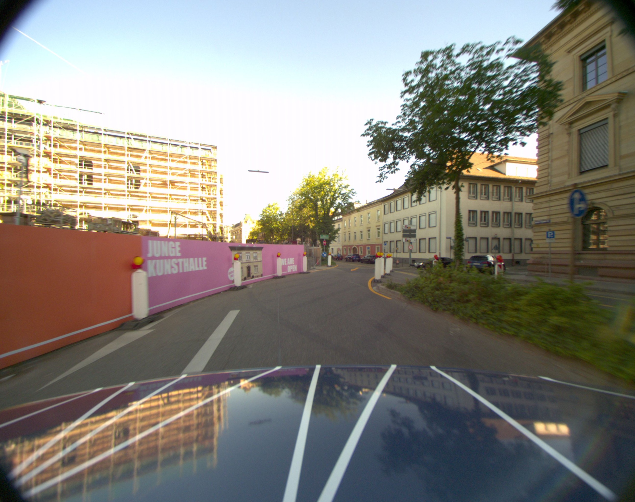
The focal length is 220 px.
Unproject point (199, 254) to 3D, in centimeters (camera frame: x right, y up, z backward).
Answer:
(-405, -2, -756)

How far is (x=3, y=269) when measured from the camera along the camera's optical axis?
3.06 meters

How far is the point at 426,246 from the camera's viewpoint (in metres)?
31.1

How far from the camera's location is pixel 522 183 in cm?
2966

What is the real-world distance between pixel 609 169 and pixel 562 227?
3526mm

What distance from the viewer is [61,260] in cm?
373

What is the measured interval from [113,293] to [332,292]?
645 cm

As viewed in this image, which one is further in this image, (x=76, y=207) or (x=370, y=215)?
(x=370, y=215)

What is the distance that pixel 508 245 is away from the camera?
29757mm

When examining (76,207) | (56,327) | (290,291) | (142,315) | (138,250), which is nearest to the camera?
(56,327)

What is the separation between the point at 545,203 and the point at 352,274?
13.9m

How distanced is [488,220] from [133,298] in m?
36.1

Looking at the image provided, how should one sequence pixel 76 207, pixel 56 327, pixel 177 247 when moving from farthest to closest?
pixel 76 207, pixel 177 247, pixel 56 327

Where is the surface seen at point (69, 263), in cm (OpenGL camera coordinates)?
(-429, -17, -384)

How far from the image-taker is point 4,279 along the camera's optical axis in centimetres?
307

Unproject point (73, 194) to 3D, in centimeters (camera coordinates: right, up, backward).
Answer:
(-3327, 800, -3019)

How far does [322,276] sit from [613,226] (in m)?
15.9

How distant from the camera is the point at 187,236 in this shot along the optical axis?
34.9 metres

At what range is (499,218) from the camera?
29.4m

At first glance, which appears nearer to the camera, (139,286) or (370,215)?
(139,286)

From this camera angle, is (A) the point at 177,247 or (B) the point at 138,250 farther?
(A) the point at 177,247

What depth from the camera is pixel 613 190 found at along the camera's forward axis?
471 inches

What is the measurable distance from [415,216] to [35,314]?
3550 cm
